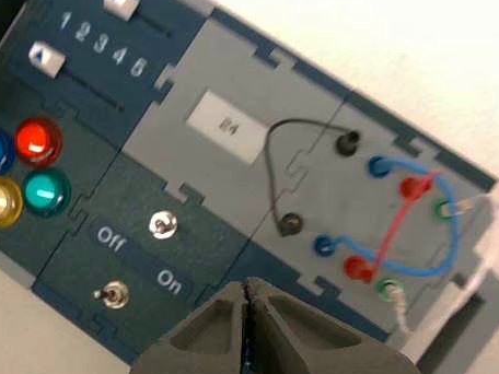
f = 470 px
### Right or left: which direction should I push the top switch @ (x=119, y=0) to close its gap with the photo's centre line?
Right.

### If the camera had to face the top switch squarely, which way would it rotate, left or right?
Left.

